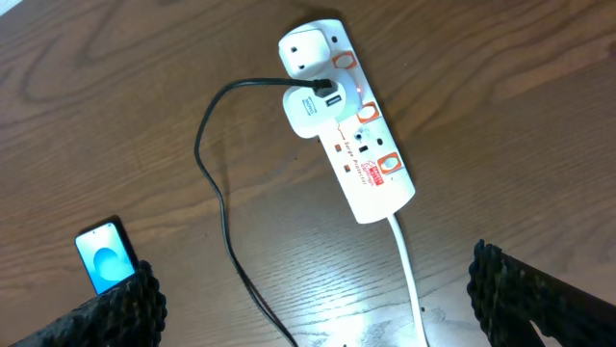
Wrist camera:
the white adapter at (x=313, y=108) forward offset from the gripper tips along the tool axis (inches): 8.1
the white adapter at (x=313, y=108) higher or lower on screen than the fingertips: higher
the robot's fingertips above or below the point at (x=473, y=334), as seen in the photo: above
